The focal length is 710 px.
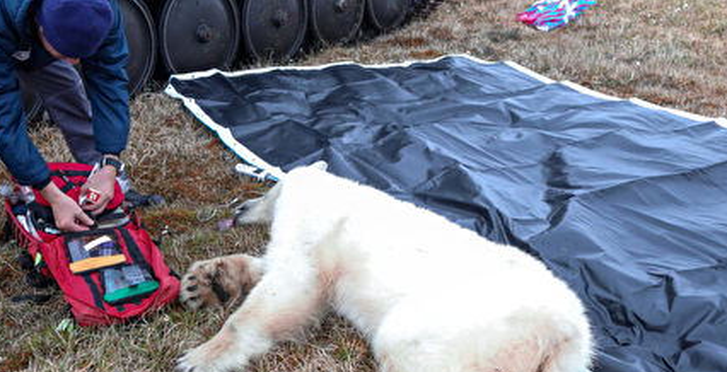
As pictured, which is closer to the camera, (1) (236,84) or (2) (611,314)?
(2) (611,314)

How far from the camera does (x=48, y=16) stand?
104 inches

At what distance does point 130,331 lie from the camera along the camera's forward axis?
2.91 metres

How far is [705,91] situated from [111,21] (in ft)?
18.1

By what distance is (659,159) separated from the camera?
459 cm

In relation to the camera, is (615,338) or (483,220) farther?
(483,220)

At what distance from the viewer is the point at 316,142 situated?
5065 millimetres

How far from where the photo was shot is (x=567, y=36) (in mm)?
8580

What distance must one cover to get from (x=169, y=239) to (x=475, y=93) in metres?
3.14

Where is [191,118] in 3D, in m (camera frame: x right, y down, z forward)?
(-1.38, -0.54, 5.62)

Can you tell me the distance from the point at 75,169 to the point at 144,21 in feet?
10.5

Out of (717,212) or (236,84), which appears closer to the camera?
(717,212)

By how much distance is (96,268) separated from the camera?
9.66 ft

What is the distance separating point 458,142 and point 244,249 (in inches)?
74.9

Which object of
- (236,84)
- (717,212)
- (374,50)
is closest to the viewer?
(717,212)

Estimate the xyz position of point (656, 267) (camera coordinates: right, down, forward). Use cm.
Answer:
(133, 37, 338)

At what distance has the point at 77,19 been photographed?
2629mm

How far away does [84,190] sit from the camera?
10.5ft

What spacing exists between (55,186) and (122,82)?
614 millimetres

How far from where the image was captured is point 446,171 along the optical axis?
444 cm

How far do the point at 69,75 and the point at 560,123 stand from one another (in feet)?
11.0

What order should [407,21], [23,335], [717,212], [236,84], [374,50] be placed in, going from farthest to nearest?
[407,21]
[374,50]
[236,84]
[717,212]
[23,335]

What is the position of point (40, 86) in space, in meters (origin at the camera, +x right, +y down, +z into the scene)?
(-1.80, -0.56, 3.85)
